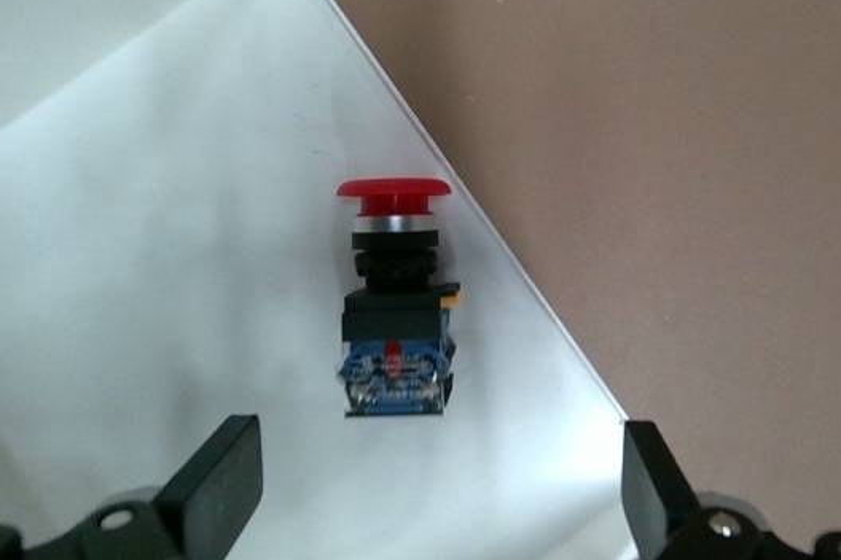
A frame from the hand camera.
[request] Distance the end effector must still advance to draw level with the button at pixel x=397, y=301, in cm? Round it. Just the number.
[reply] 5
[request] Relative to where the hand is now, is the button at pixel x=397, y=301 left or right?
[reply] left
[request] need the TCP aimed at the button at pixel x=397, y=301, camera frame up or down?
[reply] up
